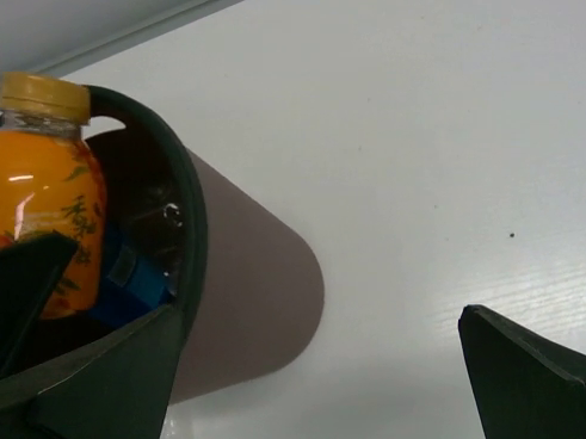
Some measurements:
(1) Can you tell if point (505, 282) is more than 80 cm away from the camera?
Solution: nope
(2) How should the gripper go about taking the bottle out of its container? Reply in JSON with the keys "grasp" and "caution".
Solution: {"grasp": "Close the fingers around the cap or neck and pull the bottle out through the open end", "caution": "Avoid hitting the rim or catching the blue item beside it"}
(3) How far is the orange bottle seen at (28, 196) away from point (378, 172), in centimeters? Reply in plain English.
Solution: Between the orange bottle seen at (28, 196) and point (378, 172), the distance is 31.6 cm.
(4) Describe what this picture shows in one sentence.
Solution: A round container with a dark green rim sits on a white surface, holding an orange bottle and a blue item, with dark gripper fingers at the edges of the view.
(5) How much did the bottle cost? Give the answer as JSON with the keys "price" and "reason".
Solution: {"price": null, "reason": "I can't tell, because no price can be seen in the photo"}
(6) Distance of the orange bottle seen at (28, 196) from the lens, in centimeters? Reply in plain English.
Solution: In this image, the depth of the orange bottle seen at (28, 196) is roughly 22.6 cm.
